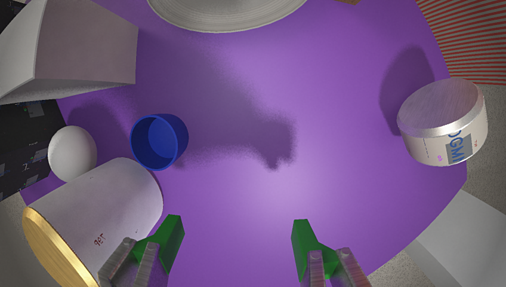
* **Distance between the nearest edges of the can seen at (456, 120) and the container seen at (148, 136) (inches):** 6.5 in
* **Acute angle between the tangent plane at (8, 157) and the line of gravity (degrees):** 0°
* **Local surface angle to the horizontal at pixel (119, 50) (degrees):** 90°
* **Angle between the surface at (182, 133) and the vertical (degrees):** 2°
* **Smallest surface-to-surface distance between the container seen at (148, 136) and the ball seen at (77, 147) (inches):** 2.0 in
